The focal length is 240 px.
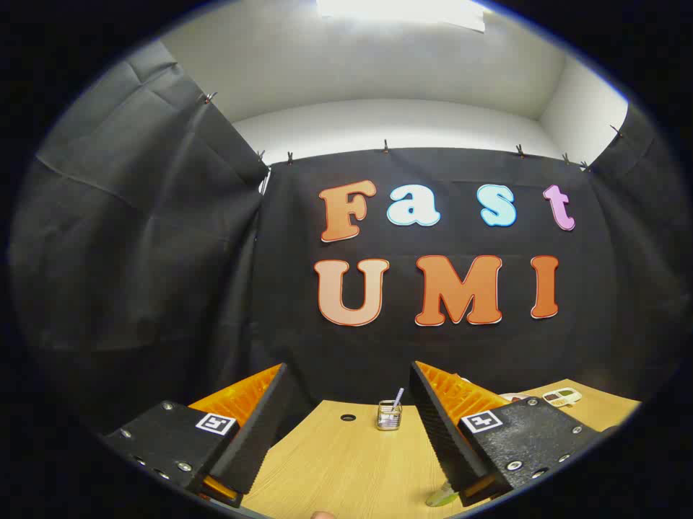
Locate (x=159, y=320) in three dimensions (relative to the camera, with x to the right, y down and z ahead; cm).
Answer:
(-55.8, 19.8, 51.5)

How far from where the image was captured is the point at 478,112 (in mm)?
1354

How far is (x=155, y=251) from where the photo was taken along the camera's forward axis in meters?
0.53

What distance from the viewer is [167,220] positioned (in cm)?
58.1

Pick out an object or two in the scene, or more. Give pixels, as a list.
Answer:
- light wooden table (346, 468)
- small clear glass holder (388, 416)

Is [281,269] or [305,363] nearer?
[305,363]

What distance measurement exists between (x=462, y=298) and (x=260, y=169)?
1204 mm

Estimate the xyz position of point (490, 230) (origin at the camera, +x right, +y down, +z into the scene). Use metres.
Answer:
(0.607, -0.149, 0.865)

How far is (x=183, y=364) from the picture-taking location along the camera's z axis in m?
0.57

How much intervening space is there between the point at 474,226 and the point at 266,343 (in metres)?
1.05

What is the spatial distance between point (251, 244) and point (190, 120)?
0.71 meters

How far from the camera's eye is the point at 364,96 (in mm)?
1586

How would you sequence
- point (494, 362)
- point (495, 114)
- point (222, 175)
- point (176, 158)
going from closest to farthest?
1. point (176, 158)
2. point (494, 362)
3. point (222, 175)
4. point (495, 114)

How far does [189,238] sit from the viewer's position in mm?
680

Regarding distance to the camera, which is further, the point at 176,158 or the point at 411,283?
the point at 411,283

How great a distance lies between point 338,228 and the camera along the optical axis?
1014 mm

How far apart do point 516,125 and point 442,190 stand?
135.6 centimetres

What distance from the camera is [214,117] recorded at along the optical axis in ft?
2.13
